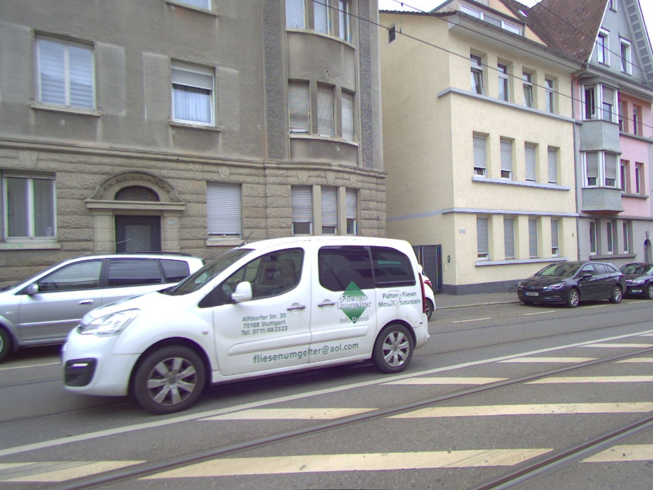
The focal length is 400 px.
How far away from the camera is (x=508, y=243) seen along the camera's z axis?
17.6 m

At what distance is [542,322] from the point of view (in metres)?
9.15

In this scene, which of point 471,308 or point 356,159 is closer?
point 471,308

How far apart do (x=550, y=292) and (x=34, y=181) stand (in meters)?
14.9

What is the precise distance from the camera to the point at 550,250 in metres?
19.5

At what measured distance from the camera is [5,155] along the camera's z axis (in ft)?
31.5

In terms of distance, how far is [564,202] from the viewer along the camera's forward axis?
1933 centimetres

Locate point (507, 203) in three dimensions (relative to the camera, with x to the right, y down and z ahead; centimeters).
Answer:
(797, -177, 1727)

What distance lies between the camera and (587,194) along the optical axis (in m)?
19.9

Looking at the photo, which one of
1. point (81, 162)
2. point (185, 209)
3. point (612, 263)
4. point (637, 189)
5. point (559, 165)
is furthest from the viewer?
point (637, 189)

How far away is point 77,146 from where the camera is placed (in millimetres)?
10232

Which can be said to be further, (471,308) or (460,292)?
(460,292)

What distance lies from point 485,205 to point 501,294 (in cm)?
370

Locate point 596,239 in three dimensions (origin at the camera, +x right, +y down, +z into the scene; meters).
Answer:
(14.43, -0.26, 20.79)

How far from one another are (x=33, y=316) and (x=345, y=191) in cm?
945

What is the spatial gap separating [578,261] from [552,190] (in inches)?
162

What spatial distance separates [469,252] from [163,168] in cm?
1156

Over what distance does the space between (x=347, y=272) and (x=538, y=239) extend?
54.2 feet

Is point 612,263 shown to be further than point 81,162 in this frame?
Yes

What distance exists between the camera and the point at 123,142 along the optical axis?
1075 centimetres

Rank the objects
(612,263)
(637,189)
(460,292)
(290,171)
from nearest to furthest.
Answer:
(290,171), (460,292), (612,263), (637,189)

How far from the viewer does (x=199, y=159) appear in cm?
1160

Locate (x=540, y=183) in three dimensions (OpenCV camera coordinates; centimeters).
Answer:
(998, -274, 1828)
